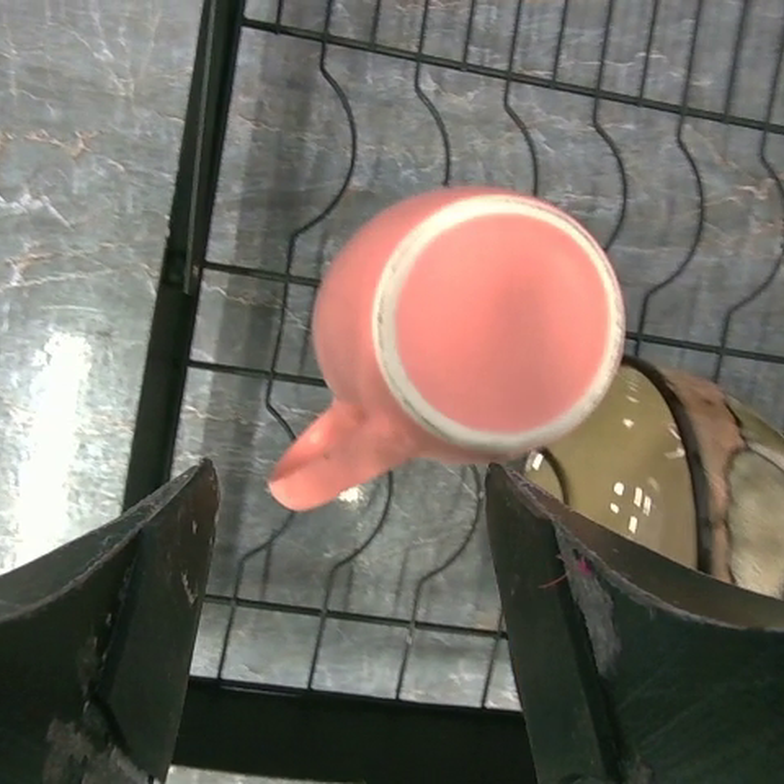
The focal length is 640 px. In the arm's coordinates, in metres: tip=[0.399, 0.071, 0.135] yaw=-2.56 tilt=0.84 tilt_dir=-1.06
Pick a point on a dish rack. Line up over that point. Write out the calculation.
Dish rack: at (709, 134)
Where the gripper would land: (347, 472)
Gap right in the image ~ 0.162 m
Gap up in the image ~ 0.127 m
Image right, in the arm's axes = (cos(yaw), sin(yaw)) = (cos(-2.56), sin(-2.56)) = (-0.836, -0.549)
Image up, in the arm's axes = (-sin(yaw), cos(yaw)) = (0.549, -0.836)
Move = gap right * image right + gap up * image up = 0.162 * (-0.836, -0.549) + 0.127 * (0.549, -0.836) = (-0.066, -0.195) m
New position = tip + move = (0.399, 0.071) + (-0.066, -0.195) = (0.333, -0.124) m
Length of the move = sqrt((-0.066)**2 + (-0.195)**2) = 0.206 m
Lined up before moving (within 0.02 m)? 0.206 >= 0.02, so no
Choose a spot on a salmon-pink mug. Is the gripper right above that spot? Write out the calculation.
Salmon-pink mug: at (469, 319)
Where the gripper would land: (347, 472)
Gap right in the image ~ 0.026 m
Gap up in the image ~ 0.037 m
Image right, in the arm's axes = (cos(yaw), sin(yaw)) = (cos(-2.56), sin(-2.56)) = (-0.836, -0.549)
Image up, in the arm's axes = (-sin(yaw), cos(yaw)) = (0.549, -0.836)
Move = gap right * image right + gap up * image up = 0.026 * (-0.836, -0.549) + 0.037 * (0.549, -0.836) = (-0.001, -0.045) m
New position = tip + move = (0.399, 0.071) + (-0.001, -0.045) = (0.398, 0.026) m
Length of the move = sqrt((-0.001)**2 + (-0.045)**2) = 0.045 m
Lined up (within 0.02 m)? 0.045 >= 0.02, so no
